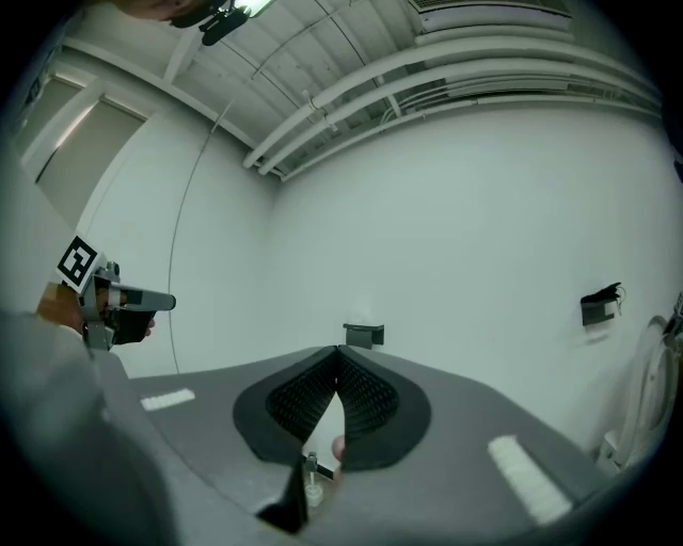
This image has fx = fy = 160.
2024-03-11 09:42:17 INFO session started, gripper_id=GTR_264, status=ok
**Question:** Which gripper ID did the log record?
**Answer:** GTR_264

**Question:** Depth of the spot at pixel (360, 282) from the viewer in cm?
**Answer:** 107 cm

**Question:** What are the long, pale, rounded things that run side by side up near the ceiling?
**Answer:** Pipes

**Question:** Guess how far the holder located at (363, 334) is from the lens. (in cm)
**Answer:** 89 cm

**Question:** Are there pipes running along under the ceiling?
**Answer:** Yes, there are.

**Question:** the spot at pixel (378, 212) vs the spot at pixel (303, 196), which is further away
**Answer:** the spot at pixel (303, 196)

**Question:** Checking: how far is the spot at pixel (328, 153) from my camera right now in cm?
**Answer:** 165 cm

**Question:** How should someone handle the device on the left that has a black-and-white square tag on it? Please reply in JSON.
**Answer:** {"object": "handheld device with square tag", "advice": ["hold it by its grip", "keep fingers off the printed tag so it stays visible", "avoid knocking it against the walls"]}

